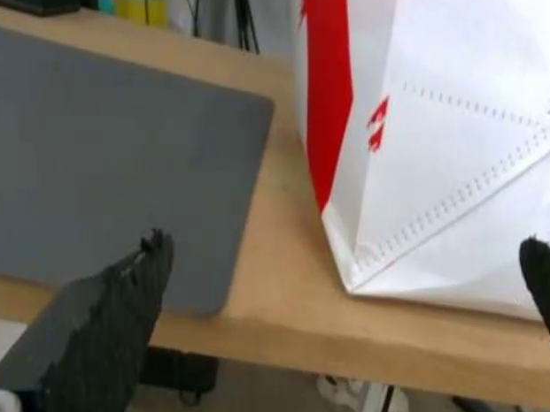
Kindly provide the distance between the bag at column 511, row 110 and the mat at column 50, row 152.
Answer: 312 millimeters
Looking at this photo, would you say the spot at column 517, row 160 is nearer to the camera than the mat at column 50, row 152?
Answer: yes
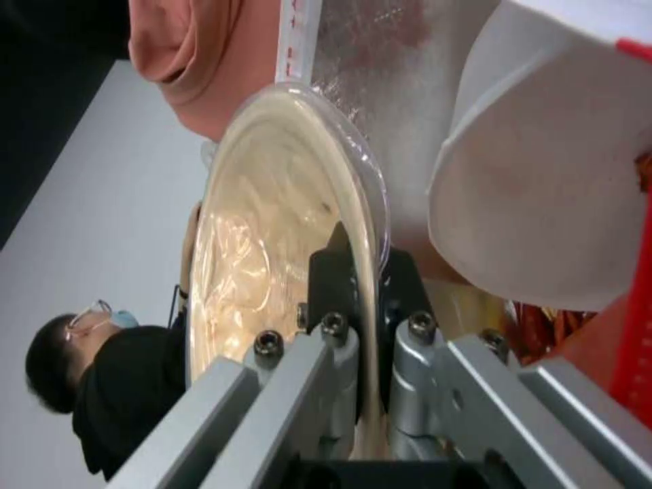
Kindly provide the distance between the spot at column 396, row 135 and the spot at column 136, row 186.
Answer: 3644 millimeters
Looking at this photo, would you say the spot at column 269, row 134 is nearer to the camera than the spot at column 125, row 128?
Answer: yes
